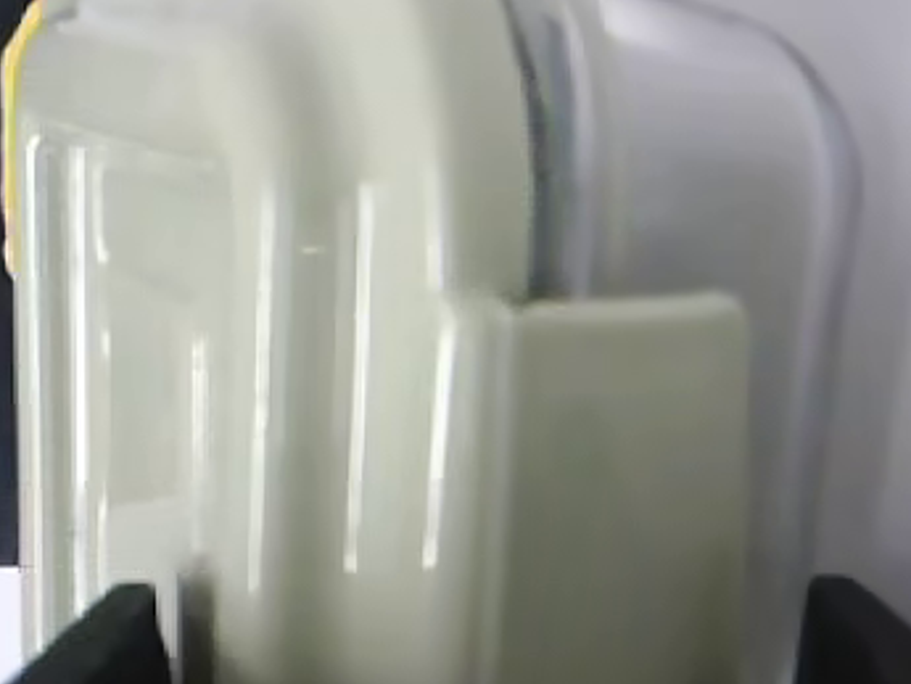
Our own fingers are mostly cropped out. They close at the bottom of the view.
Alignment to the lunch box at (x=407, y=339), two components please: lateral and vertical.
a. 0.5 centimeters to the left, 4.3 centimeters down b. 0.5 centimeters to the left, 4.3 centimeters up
b
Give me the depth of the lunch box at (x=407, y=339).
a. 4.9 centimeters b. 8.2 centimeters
b
